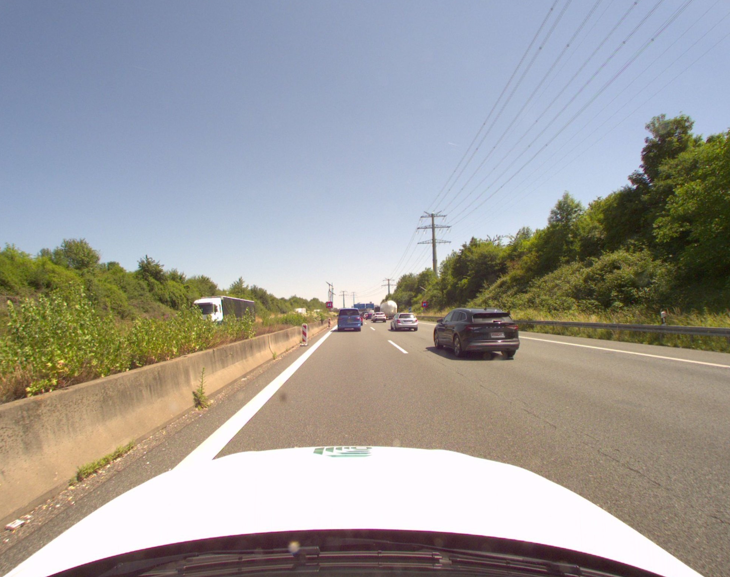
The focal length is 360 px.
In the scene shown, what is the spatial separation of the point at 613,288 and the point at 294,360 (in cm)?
2224

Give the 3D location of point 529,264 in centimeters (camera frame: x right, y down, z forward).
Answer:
(1795, -244, 4156)

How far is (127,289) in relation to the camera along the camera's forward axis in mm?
42373

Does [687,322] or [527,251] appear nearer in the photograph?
[687,322]

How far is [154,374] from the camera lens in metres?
4.73

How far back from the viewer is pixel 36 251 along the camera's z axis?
3825 centimetres

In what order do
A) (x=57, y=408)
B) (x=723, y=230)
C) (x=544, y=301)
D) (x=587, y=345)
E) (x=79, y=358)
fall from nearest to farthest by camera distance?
1. (x=57, y=408)
2. (x=79, y=358)
3. (x=587, y=345)
4. (x=723, y=230)
5. (x=544, y=301)

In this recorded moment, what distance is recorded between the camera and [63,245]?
40.2 m

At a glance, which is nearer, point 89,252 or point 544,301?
point 544,301

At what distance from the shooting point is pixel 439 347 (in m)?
14.4

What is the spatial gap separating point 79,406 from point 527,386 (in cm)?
716

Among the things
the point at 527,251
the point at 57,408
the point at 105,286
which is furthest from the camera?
the point at 527,251

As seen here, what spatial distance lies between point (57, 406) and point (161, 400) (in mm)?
1778

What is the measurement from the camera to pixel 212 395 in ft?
20.8

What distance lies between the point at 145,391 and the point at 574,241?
4256cm

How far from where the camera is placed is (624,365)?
9.78 meters

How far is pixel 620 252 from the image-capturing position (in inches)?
1070

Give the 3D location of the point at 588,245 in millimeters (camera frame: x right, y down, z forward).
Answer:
(21283, -3990, 36810)

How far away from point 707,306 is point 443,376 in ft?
55.5

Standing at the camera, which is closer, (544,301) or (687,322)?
(687,322)

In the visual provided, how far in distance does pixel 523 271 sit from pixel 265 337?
36.9 meters

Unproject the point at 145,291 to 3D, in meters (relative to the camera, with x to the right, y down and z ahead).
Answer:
(-29.30, 0.40, 45.84)

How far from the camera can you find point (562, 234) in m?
39.2
